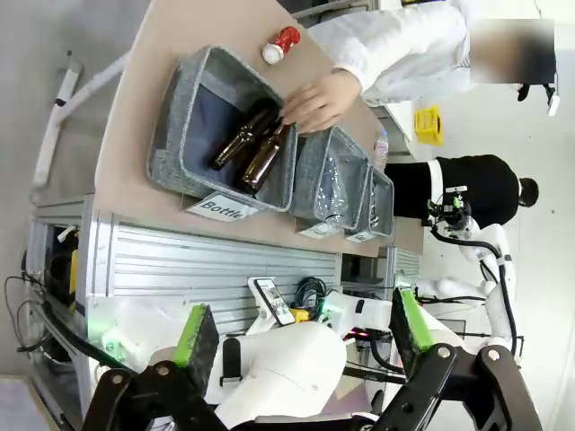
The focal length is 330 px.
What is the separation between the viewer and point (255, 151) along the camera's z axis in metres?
0.60

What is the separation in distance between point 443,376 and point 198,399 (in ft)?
0.23

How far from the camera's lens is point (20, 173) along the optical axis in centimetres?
83.9

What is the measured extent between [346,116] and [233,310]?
2.281 feet

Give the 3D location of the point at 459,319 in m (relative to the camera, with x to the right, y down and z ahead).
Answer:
(1.667, 0.958, 2.760)

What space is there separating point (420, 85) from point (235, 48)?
83.0 cm

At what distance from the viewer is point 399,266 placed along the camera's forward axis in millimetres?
2188

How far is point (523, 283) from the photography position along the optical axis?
2698mm

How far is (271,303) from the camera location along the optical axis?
0.84 metres

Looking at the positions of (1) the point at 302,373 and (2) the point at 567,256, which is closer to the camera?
(1) the point at 302,373

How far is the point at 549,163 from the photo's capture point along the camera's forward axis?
2605 millimetres

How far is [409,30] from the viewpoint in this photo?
803mm

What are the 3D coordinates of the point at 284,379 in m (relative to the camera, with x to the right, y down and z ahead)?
(-0.004, 0.196, 0.371)

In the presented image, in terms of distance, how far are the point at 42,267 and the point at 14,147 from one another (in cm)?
42.2

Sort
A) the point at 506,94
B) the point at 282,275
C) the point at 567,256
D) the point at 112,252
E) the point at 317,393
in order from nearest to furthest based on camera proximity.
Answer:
the point at 317,393
the point at 112,252
the point at 282,275
the point at 567,256
the point at 506,94

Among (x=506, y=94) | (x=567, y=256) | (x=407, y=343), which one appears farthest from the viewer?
(x=506, y=94)

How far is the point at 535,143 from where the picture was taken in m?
2.69

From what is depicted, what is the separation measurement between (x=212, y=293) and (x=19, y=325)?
778mm

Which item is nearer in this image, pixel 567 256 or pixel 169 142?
pixel 169 142

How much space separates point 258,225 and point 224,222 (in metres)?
0.11

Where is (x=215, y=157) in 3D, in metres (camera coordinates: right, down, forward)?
(-0.126, -0.109, 0.552)

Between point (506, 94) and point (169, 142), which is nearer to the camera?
point (169, 142)

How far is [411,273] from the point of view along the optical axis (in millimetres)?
2432
